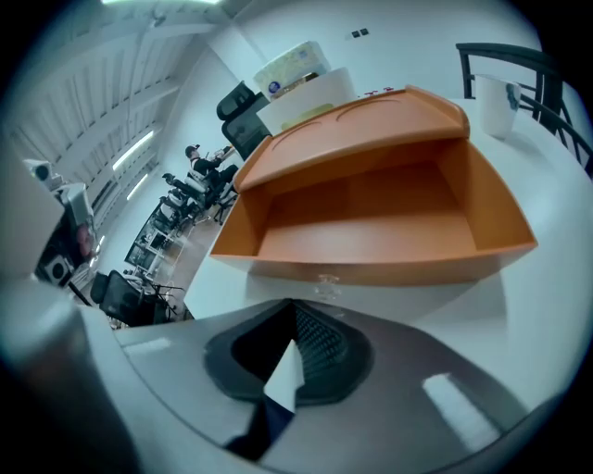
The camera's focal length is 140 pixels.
depth offset the open tray at <371, 230> relative to the surface at <279, 308> - 0.9in.
the surface at <215, 196> distance from viewpoint - 82.0in.
the surface at <255, 200> distance from lens - 7.4in.
distance camera to the surface at <385, 226> - 4.2in.
deeper of the surface at <370, 193> and the surface at <384, 289> - The surface at <370, 193>.
depth to the surface at <369, 238> - 4.4in.
